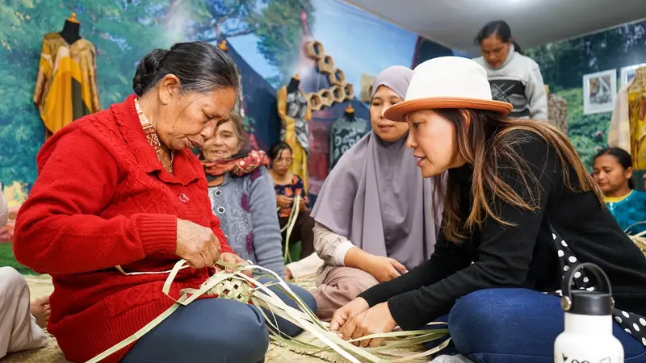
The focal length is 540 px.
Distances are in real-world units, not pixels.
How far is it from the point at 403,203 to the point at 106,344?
1.40 meters

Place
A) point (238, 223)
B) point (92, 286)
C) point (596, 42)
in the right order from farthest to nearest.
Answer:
point (596, 42), point (238, 223), point (92, 286)

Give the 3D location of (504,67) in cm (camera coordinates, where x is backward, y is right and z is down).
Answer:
(-397, 133, -84)

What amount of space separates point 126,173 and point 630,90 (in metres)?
5.08

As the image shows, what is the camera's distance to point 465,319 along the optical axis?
50.6 inches

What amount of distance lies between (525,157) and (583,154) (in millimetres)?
6965

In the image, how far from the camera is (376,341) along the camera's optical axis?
1422 millimetres

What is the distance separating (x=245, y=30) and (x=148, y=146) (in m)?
4.18

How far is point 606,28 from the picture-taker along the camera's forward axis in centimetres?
731

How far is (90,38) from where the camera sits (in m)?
4.12

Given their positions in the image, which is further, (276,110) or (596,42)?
(596,42)

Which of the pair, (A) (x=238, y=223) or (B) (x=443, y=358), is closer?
(B) (x=443, y=358)

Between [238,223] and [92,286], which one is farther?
[238,223]

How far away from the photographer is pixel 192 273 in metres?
1.43

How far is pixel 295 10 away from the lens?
5.80 m

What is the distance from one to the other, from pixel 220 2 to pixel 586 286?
15.0 ft

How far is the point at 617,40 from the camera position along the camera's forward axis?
7.22 metres

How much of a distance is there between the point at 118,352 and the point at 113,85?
3.44 meters

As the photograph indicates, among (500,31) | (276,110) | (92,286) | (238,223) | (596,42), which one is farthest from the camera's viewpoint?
(596,42)

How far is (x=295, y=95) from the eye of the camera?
5645mm

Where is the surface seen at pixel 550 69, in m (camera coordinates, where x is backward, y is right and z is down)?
(-7.95, 3.34, -1.64)

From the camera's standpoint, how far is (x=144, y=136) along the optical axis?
1399 mm

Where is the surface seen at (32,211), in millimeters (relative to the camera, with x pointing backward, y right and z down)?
(-1127, -604, 63)
